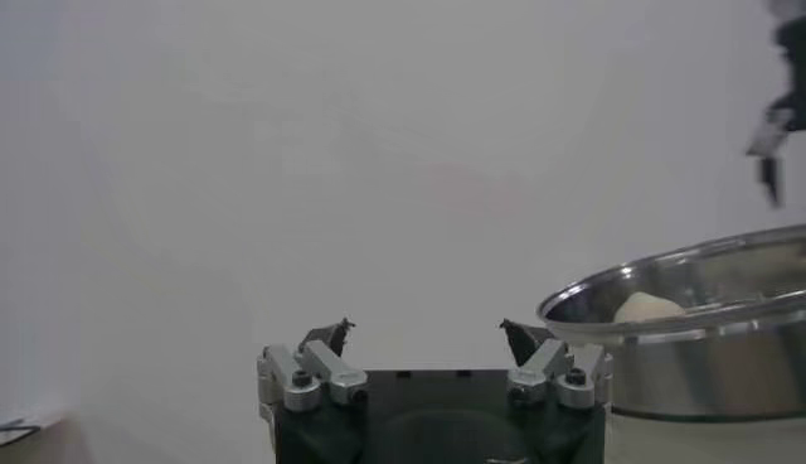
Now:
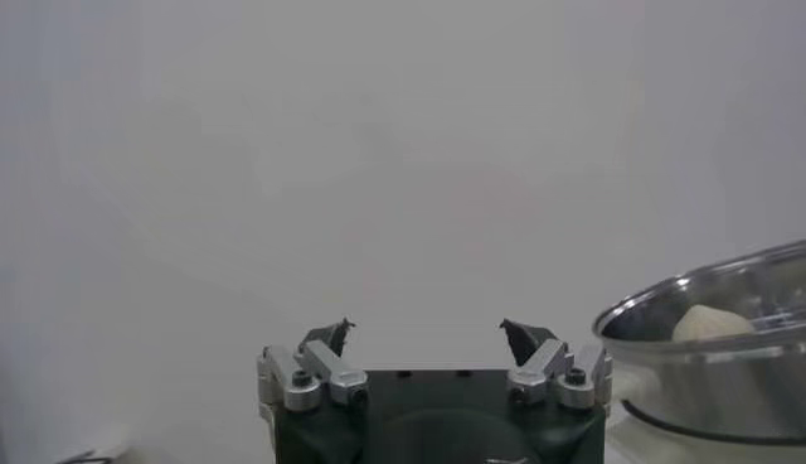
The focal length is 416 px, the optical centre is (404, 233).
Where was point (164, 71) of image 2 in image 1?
[110, 22]
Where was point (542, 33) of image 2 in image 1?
[511, 17]
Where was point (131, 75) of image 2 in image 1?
[71, 22]
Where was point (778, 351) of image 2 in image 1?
[701, 333]
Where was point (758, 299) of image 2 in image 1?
[691, 291]
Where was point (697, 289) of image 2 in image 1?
[639, 278]
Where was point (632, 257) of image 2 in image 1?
[584, 247]
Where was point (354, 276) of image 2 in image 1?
[308, 252]
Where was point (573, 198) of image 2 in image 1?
[531, 185]
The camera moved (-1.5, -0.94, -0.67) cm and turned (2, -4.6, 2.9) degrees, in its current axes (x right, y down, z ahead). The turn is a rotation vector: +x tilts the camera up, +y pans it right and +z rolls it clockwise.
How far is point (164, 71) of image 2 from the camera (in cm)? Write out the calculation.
Same point in image 1: (110, 22)
Lens distortion: small
Without the rotation = (110, 22) rotated by (-2, 4.6, -2.9) degrees = (152, 63)
Shift in x = 152 - 164 = -12 px
Pixels from centre = 152 - 404 = -252 px
Depth = (focal length * move right - pixels from centre * move ahead) / shift = (416 * (-1.5) - (-252) * (-0.67)) / (-12) = (-624 - 168.84) / (-12) = -792.84 / (-12) = 66.1 cm
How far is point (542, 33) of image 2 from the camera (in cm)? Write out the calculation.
Same point in image 1: (511, 17)
Lens distortion: small
Without the rotation = (511, 17) rotated by (-2, 4.6, -2.9) degrees = (534, 24)
Shift in y = 24 - 33 = -9 px, too small to triangulate
Depth by eye ≈ 68.4 cm
